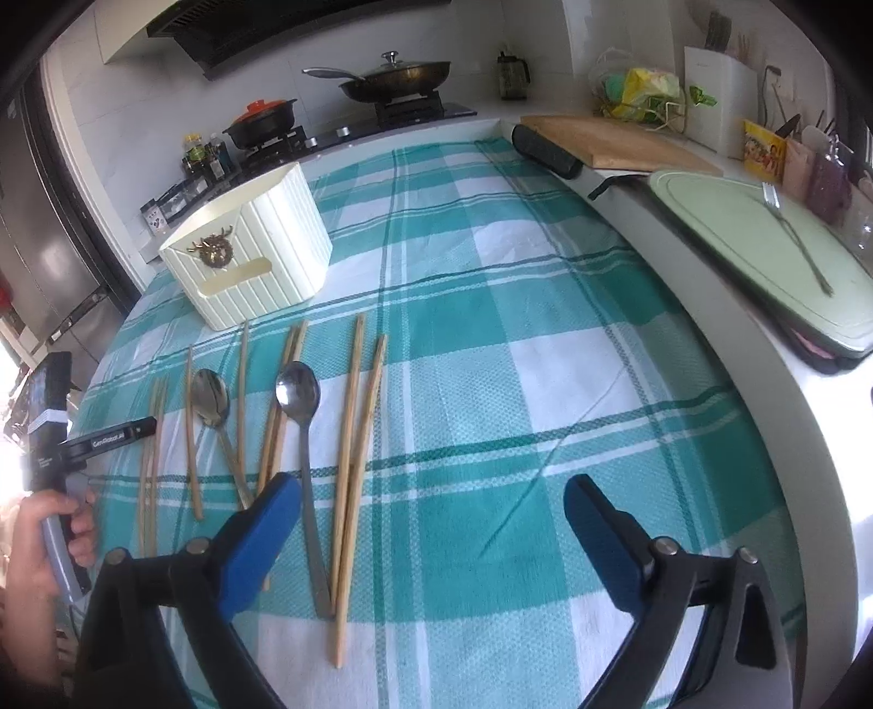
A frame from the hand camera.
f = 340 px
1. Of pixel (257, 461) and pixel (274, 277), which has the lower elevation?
pixel (257, 461)
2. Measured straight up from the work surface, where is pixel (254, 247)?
7.8 cm
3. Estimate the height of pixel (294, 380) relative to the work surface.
1.9 cm
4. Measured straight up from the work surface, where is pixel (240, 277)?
5.3 cm
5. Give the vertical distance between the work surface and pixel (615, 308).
0.0 cm
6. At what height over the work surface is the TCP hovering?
5.8 cm
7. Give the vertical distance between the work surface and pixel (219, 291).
4.7 cm
